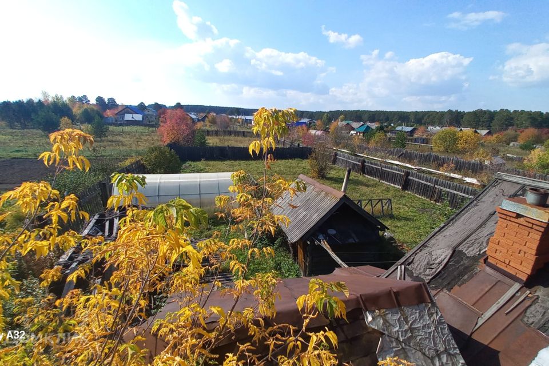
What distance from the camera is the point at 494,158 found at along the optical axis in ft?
79.9

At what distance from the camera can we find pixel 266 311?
8.16 ft

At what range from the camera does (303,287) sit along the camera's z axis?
12.1ft

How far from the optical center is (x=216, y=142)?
4197 centimetres

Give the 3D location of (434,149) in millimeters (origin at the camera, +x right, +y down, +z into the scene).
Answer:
(24671, -5145, 37344)

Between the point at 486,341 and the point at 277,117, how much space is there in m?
3.80

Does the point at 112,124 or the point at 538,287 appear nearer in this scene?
the point at 538,287

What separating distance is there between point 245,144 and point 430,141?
44.2 metres

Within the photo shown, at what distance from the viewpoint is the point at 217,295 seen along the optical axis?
11.8ft

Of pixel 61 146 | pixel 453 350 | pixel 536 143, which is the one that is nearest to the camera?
pixel 61 146

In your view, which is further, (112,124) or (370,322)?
(112,124)

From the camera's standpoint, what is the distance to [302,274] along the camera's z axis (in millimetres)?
8328

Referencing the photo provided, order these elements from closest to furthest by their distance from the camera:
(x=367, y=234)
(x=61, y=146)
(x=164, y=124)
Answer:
(x=61, y=146)
(x=367, y=234)
(x=164, y=124)

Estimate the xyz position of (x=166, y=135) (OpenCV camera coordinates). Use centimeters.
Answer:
(-1319, -577, 2970)

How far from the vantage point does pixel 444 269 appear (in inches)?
169

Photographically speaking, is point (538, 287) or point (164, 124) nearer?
point (538, 287)

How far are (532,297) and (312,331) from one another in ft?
9.76

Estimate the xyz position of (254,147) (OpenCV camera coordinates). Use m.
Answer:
(-0.23, -0.40, 2.79)

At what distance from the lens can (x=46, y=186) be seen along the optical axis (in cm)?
252

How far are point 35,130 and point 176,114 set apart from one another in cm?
4606

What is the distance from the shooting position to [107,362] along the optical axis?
1808 mm

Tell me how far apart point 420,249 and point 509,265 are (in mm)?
1536

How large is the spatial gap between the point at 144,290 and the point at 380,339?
9.03ft
